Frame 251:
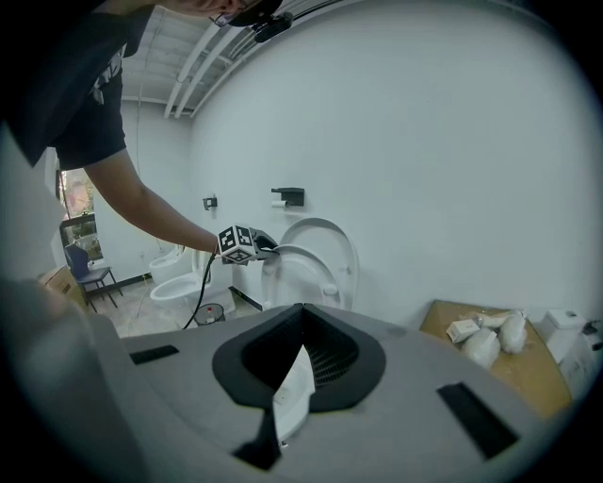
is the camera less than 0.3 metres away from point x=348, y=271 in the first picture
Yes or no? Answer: no
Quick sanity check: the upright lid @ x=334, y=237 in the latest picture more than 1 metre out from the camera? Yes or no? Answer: no
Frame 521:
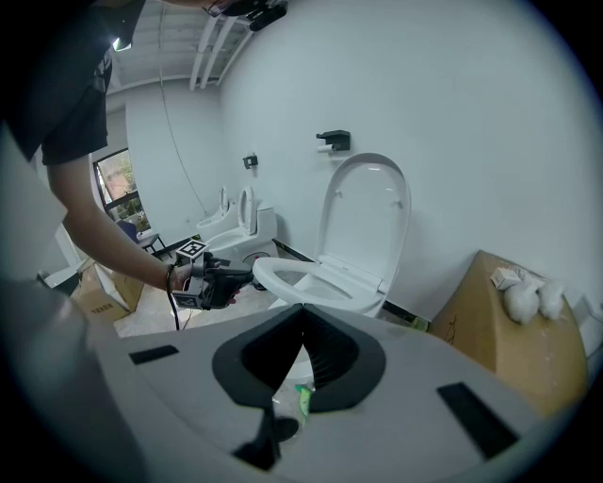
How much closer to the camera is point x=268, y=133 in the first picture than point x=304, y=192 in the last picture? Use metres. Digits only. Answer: 0.267
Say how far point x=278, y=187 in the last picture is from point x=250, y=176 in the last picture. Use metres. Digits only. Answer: 0.690
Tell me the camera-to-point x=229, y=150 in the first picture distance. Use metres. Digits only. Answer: 1.173
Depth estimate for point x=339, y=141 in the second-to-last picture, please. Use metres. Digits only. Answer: 0.631
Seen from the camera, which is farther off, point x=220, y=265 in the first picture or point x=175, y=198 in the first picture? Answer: point x=175, y=198 in the first picture
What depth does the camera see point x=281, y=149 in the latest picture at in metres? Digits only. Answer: 1.153
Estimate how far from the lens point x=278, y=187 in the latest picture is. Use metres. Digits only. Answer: 1.384
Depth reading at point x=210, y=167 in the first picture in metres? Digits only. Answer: 1.449
